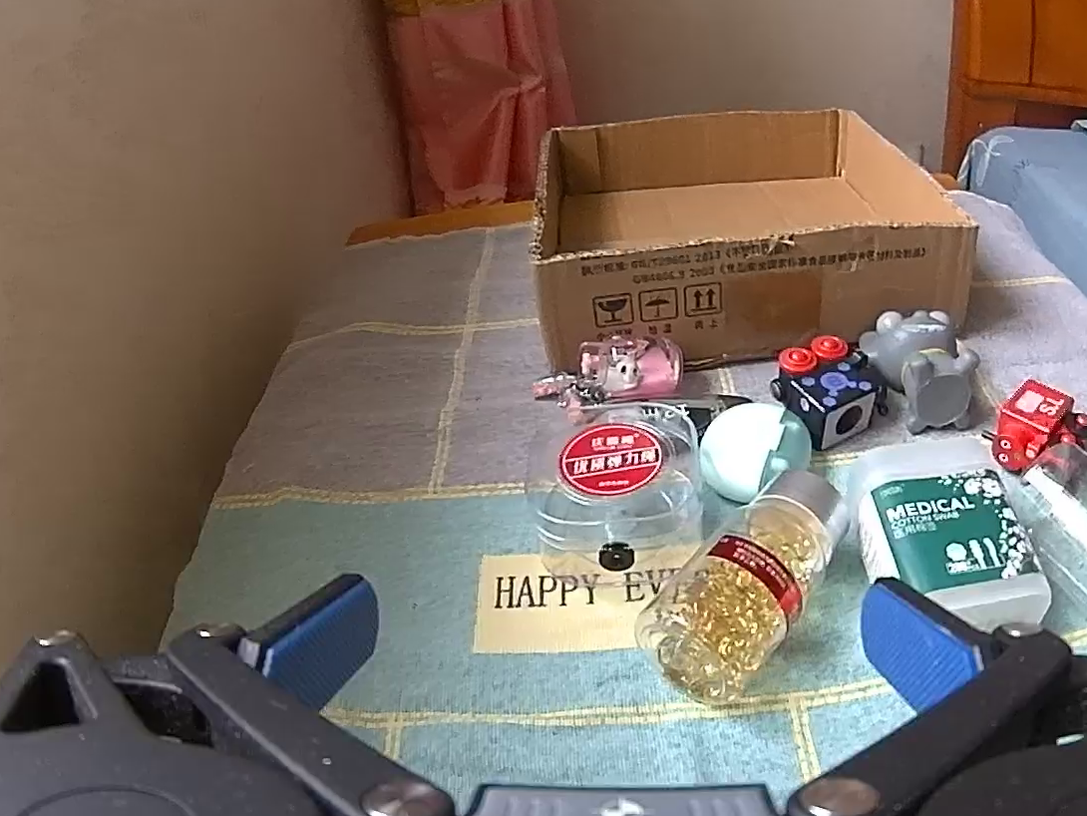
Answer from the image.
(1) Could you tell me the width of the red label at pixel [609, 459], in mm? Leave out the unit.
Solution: 44
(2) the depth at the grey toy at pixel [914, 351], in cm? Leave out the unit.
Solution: 37.3
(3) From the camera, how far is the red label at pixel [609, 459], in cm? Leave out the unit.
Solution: 31.6
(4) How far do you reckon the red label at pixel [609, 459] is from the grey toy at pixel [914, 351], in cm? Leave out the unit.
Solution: 17.8
